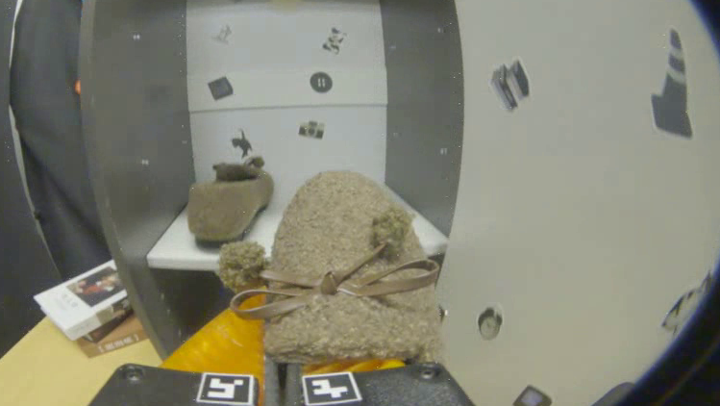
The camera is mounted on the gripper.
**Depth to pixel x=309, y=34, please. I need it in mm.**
451mm

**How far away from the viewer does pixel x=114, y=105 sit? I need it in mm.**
218mm

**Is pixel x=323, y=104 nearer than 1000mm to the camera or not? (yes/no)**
yes

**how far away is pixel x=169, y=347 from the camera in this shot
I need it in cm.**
32.9cm

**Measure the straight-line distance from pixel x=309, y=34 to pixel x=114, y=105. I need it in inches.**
14.2in

